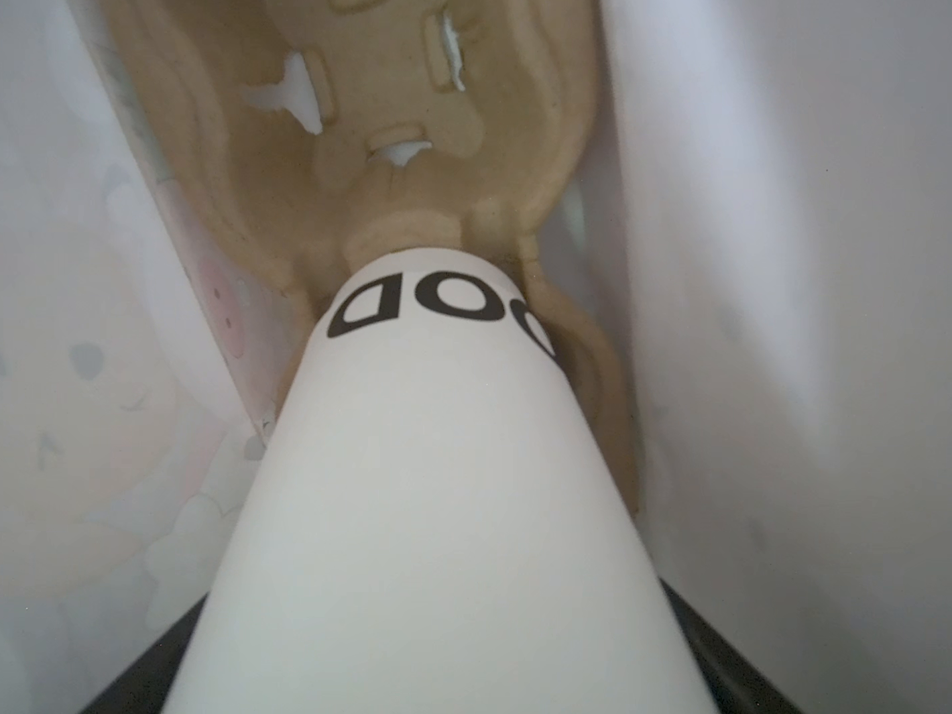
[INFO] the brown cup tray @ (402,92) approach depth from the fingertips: 7 centimeters
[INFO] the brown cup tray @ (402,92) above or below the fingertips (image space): above
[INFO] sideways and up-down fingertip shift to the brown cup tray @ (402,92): 1 centimeter to the left / 9 centimeters up
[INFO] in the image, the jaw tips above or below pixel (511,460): below
